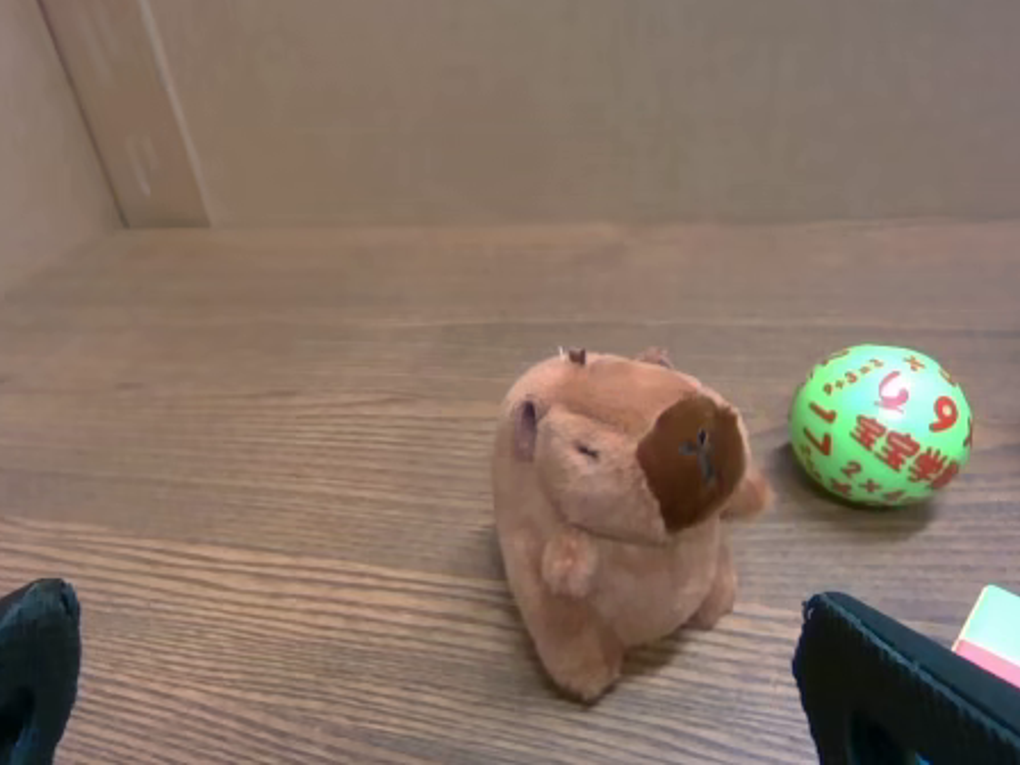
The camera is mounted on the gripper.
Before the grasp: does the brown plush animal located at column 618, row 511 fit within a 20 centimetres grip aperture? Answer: yep
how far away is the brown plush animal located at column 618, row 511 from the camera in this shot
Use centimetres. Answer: 21.5 centimetres
